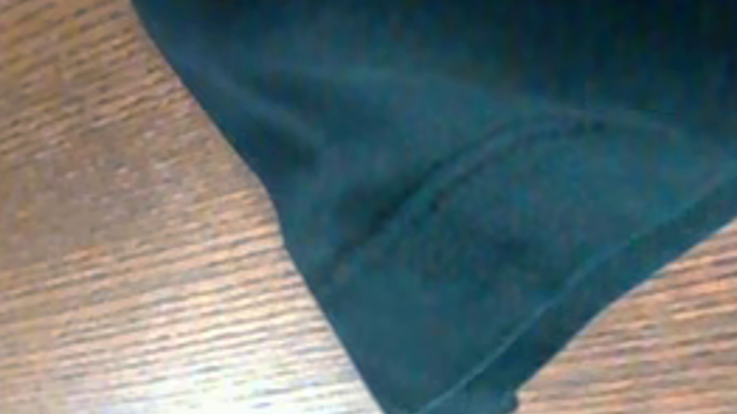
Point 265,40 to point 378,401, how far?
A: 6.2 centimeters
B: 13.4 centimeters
A
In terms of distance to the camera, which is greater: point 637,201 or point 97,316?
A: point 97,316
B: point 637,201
A
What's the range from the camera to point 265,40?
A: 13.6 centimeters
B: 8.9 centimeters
A
